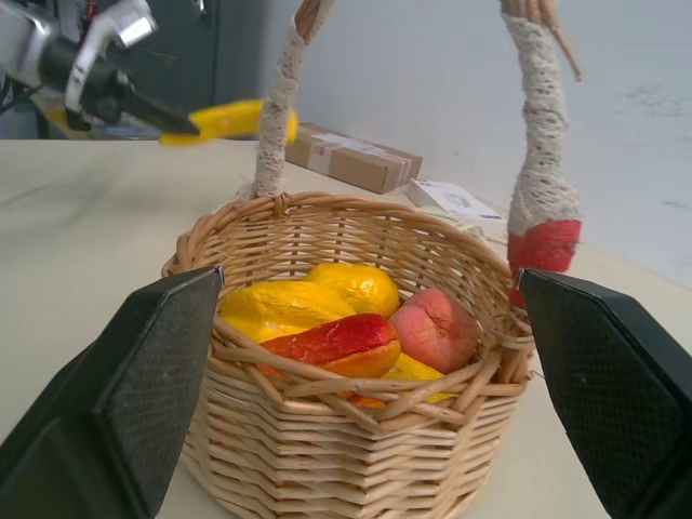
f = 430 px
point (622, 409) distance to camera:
6.4cm
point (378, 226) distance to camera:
32.2cm
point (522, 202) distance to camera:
15.7cm
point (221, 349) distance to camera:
16.3cm
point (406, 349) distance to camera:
27.4cm
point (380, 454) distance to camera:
15.5cm
